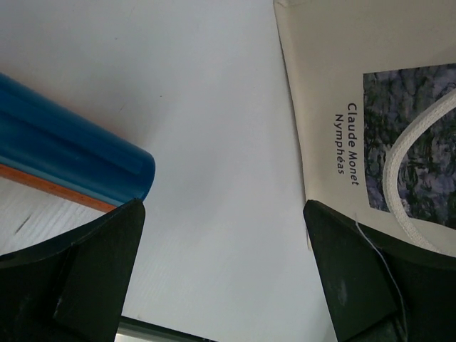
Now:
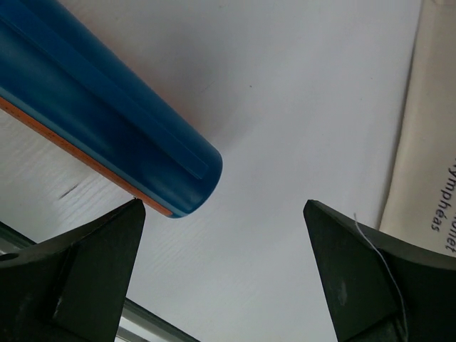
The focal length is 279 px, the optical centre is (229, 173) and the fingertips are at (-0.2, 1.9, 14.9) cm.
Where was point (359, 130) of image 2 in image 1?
[260, 112]
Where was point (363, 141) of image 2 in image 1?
[266, 120]
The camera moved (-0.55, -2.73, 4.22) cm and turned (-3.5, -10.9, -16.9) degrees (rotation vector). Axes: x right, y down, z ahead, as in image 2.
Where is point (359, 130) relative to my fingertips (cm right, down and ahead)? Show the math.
Match in image 1: (260, 112)
Lens distortion: small
Without the rotation = (260, 112) rotated by (3.5, 10.9, 16.9) degrees = (336, 111)
Disparity in x = 336 - 359 = -23 px
Pixels from centre = 336 - 229 = 107 px
Depth = (focal length · move right - pixels from centre · move ahead) / disparity = (279 · (-0.55) - 107 · 4.22) / (-23) = (-153.45 - 451.54) / (-23) = -604.99 / (-23) = 26.3 cm
Right of the camera ≈ 12.4 cm
Down from the camera ≈ -4.1 cm
From the fingertips = (right, down, depth) - fingertips = (12.4, -4.1, 26.3) - (-0.2, 1.9, 14.9) = (12.6, -6.0, 11.4) cm
Would the fingertips close on that exact spot? no
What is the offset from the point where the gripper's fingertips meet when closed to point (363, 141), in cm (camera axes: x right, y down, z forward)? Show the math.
Match in image 1: (266, 120)
Lens distortion: small
Without the rotation = (266, 120) rotated by (3.5, 10.9, 16.9) degrees = (340, 121)
Disparity in x = 340 - 363 = -23 px
Pixels from centre = 340 - 229 = 111 px
Depth = (focal length · move right - pixels from centre · move ahead) / disparity = (279 · (-0.55) - 111 · 4.22) / (-23) = (-153.45 - 468.42) / (-23) = -621.87 / (-23) = 27.0 cm
Right of the camera = (x - centre x) · depth / focal length = (363 - 229) · 27.0 / 279 = 13.0 cm
Down from the camera = (y - centre y) · depth / focal length = (141 - 173) · 27.0 / 279 = -3.1 cm
From the fingertips = (right, down, depth) - fingertips = (13.0, -3.1, 27.0) - (-0.2, 1.9, 14.9) = (13.2, -5.0, 12.1) cm
Would the fingertips close on that exact spot? no
